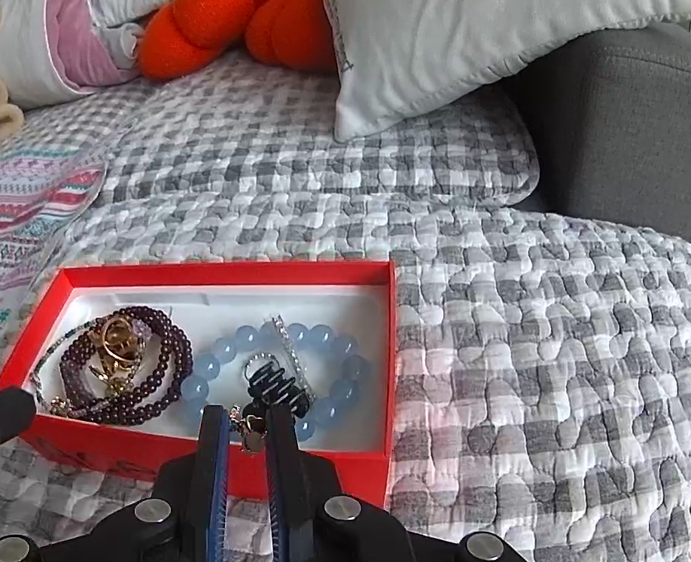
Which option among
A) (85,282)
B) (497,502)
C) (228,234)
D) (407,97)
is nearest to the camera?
(497,502)

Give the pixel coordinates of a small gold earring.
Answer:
[250, 424]

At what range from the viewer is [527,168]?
15.39 inches

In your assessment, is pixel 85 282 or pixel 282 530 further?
pixel 85 282

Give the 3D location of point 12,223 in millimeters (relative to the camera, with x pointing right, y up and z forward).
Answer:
(-405, 77, 459)

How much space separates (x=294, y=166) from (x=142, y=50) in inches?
17.47

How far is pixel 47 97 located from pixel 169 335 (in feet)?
2.586

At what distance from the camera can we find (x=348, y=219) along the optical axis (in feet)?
1.089

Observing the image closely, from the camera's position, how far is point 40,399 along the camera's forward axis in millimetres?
179

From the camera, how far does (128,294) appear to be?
0.227 meters

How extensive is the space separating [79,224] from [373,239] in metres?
0.269

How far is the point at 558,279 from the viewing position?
0.894 feet

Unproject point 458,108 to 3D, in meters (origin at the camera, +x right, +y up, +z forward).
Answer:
(0.129, 0.186, 0.473)

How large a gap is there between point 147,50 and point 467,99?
495mm

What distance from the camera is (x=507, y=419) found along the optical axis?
21.2cm

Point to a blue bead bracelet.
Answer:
(218, 366)

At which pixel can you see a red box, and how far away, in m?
(143,273), 0.223 m

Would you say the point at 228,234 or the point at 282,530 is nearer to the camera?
the point at 282,530

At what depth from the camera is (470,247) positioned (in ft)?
0.979

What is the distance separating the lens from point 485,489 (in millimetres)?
186
